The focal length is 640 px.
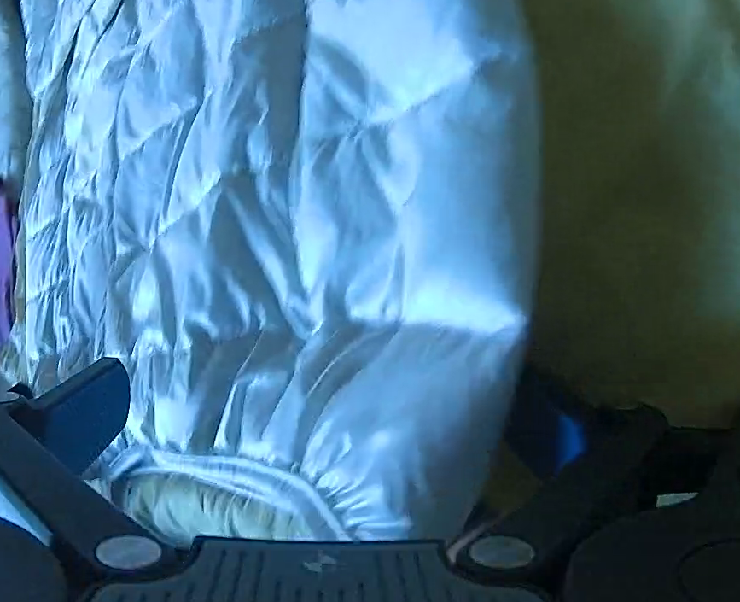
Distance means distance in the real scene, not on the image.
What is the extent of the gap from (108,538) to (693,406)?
101 millimetres

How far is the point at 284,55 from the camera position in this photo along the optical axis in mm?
206

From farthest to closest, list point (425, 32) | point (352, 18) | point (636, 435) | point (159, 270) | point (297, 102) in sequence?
1. point (159, 270)
2. point (297, 102)
3. point (352, 18)
4. point (425, 32)
5. point (636, 435)

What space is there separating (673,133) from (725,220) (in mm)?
20

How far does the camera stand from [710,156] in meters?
0.104

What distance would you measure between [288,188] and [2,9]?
1144 mm

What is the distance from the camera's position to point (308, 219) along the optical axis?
0.184 metres

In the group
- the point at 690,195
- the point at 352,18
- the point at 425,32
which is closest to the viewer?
the point at 690,195

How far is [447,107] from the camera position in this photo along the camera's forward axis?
133 millimetres

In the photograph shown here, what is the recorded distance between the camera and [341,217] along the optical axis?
0.565 feet

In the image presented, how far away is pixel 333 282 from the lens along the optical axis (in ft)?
0.573

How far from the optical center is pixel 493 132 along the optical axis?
125 mm

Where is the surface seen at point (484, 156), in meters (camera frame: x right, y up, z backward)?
(0.024, 0.029, -0.126)

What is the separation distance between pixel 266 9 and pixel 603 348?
0.177m

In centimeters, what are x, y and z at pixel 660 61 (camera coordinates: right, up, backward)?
(5.9, 4.6, -11.1)

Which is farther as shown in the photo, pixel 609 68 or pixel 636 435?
pixel 609 68

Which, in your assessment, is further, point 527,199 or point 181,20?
point 181,20

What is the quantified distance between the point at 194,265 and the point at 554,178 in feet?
0.465

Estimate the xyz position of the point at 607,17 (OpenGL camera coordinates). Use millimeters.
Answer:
(52, 59, -120)

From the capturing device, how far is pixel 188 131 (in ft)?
0.861

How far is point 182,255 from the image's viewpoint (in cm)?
23.9

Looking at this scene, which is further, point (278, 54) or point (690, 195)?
point (278, 54)

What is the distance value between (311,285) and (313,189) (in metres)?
0.028
